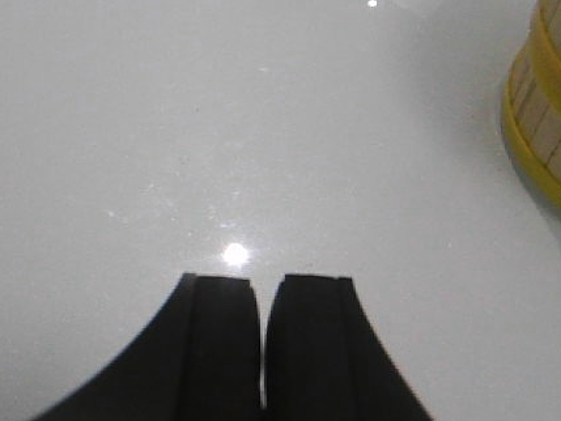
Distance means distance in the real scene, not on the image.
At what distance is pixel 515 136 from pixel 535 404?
0.164 m

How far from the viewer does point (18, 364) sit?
321 mm

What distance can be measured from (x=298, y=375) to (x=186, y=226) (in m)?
0.289

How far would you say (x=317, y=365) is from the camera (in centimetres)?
9.1

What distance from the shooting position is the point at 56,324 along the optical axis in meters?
0.333

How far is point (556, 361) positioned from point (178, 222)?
0.214m

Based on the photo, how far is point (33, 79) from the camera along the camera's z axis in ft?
1.434

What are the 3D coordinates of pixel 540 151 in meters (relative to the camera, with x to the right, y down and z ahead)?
(0.154, -0.035, 0.383)

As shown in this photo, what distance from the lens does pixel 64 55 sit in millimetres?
452

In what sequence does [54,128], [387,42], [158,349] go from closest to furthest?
[158,349] → [54,128] → [387,42]

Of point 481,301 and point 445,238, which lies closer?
point 481,301

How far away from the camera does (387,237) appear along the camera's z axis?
0.372 m

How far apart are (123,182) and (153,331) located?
30.6 cm

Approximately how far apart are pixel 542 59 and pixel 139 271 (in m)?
0.256

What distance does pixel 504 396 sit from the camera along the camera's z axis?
1.055ft

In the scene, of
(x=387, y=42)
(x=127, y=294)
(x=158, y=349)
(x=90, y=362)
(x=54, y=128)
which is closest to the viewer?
(x=158, y=349)

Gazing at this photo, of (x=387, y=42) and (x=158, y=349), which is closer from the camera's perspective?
(x=158, y=349)

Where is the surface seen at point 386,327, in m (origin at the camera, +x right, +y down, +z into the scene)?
(0.055, 0.061, 0.339)

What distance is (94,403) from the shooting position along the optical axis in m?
0.077

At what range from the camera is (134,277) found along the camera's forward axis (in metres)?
0.351

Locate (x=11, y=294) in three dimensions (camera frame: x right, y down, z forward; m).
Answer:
(-0.144, 0.045, 0.343)

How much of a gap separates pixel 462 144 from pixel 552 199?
6.4 cm

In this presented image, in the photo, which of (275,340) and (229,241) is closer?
(275,340)
